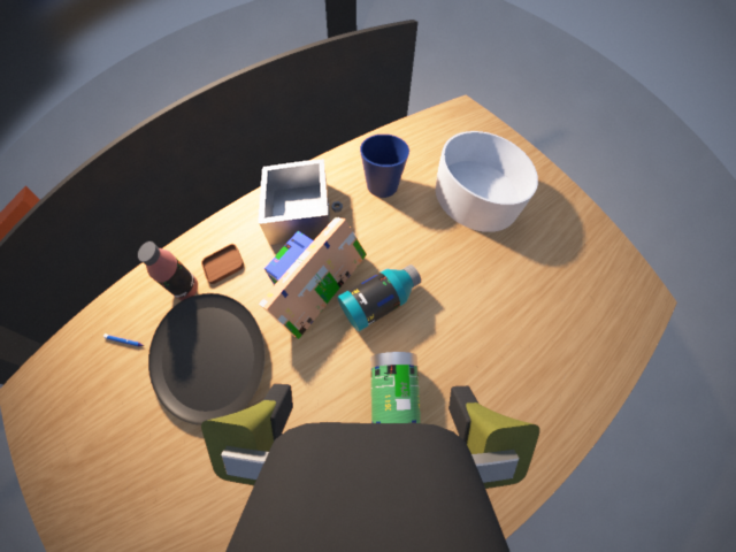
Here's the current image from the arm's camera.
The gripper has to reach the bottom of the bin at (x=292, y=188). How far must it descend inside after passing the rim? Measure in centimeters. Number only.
5
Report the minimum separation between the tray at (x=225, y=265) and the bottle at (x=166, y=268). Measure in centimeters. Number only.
2
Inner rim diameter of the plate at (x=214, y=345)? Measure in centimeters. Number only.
19
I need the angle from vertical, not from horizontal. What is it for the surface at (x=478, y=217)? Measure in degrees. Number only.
2
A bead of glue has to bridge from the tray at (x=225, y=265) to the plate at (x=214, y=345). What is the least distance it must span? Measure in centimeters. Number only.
2
